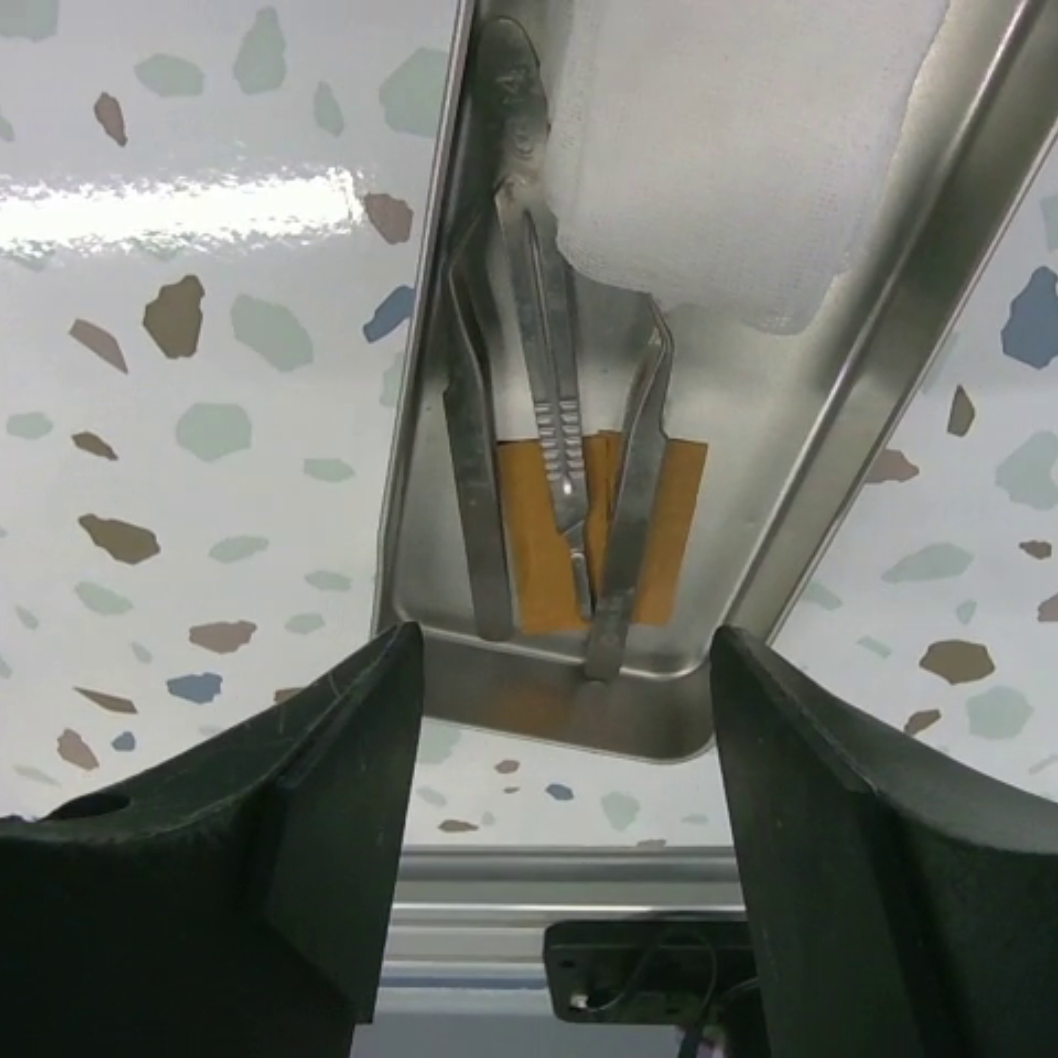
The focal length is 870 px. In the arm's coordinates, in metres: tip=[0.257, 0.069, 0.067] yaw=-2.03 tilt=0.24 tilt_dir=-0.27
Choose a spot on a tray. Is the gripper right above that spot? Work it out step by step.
Tray: pixel (887, 309)
Going straight down, the gripper lands at: (578, 469)
Offset right in the picture ~ 0.060 m
Offset up in the picture ~ 0.039 m
Picture right, in the arm's axes = (cos(yaw), sin(yaw)) = (cos(-2.03), sin(-2.03)) = (-0.443, -0.896)
Picture up, in the arm's axes = (-sin(yaw), cos(yaw)) = (0.896, -0.443)
Move = offset right * picture right + offset up * picture up = 0.060 * (-0.443, -0.896) + 0.039 * (0.896, -0.443) = (0.008, -0.071) m
Target = tip + move = (0.257, 0.069) + (0.008, -0.071) = (0.265, -0.002) m
Length of the move = sqrt(0.008**2 + (-0.071)**2) = 0.071 m
Lined up (within 0.02 m)? 0.071 >= 0.02, so no
